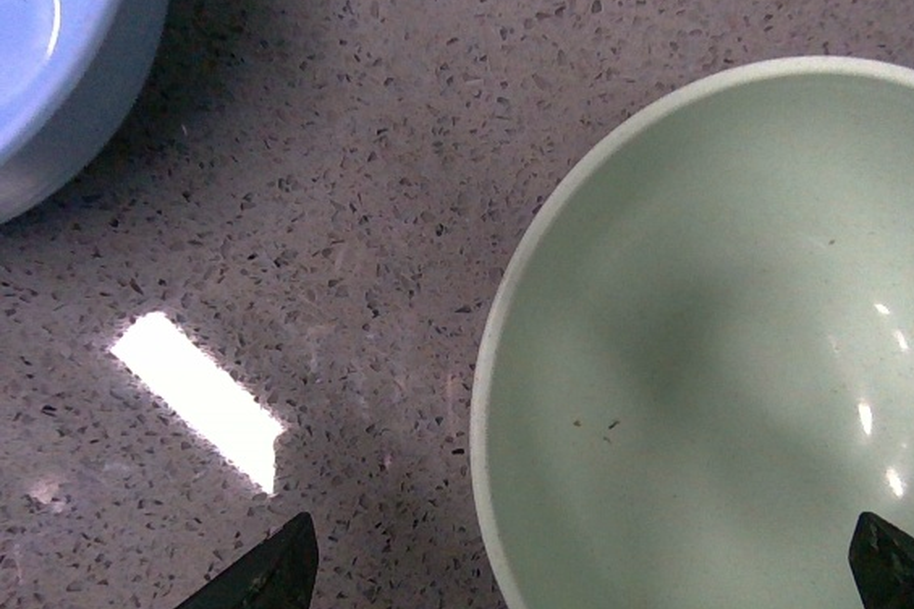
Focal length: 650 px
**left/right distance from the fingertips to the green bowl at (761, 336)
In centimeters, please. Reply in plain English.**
With respect to the gripper tips, the lateral displacement of the green bowl is 5.4 cm right.

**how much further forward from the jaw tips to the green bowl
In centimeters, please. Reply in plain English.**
For the fingertips to be even with the green bowl, the arm must advance 7.3 cm.

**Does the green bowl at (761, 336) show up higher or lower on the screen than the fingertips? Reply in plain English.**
The green bowl at (761, 336) is higher in the photo.

